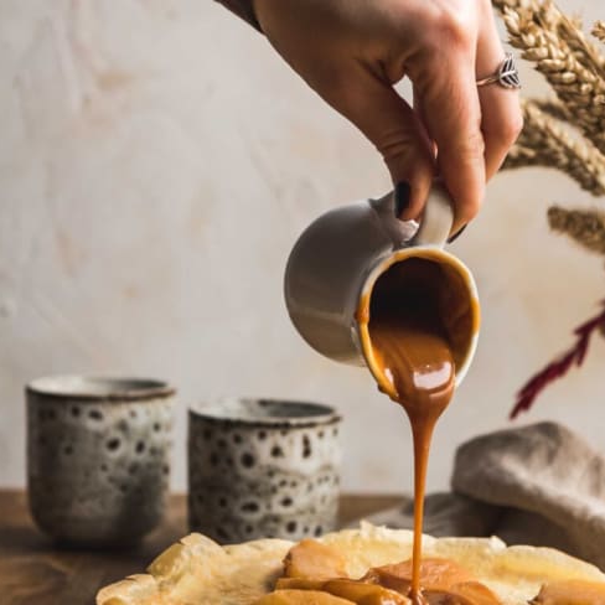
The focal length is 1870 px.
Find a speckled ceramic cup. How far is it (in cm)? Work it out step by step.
Position in the image: (98, 458)
Endpoints: (94, 546), (101, 378)
Apparent span = √((101 - 94)² + (546 - 378)²) = 168 px
True span ≈ 8.8 cm
Depth = focal length · true span / apparent span = 1870 · 8.8 / 168 = 98.0 cm
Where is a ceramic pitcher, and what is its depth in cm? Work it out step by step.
Position in the image: (358, 267)
Endpoints: (284, 291), (460, 262)
Apparent span = √((460 - 284)² + (291 - 262)²) = 178 px
True span ≈ 7.3 cm
Depth = focal length · true span / apparent span = 1870 · 7.3 / 178 = 76.7 cm
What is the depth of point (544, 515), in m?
0.92
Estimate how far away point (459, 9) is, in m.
0.73
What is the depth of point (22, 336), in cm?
130.4
